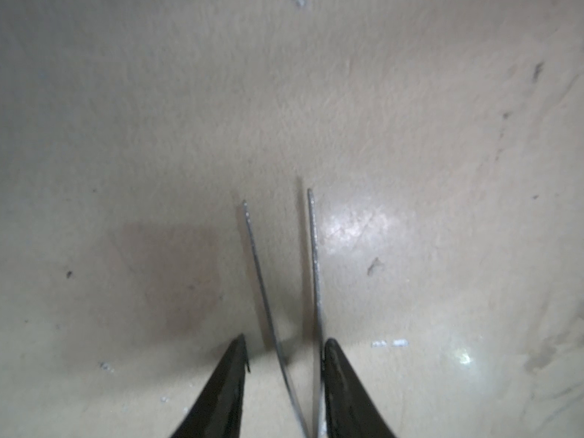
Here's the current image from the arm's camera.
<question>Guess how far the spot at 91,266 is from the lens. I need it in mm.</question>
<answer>Roughly 79 mm.</answer>
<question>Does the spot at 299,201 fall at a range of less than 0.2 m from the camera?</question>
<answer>yep</answer>
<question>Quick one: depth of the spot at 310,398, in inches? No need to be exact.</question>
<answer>About 4 in from the camera.</answer>
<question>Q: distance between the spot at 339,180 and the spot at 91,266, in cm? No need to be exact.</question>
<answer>8 cm</answer>
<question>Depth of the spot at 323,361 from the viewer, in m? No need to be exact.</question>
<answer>The camera is 0.10 m from the spot at 323,361.</answer>
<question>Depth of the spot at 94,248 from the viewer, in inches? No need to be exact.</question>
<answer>Depth: 3 in.</answer>
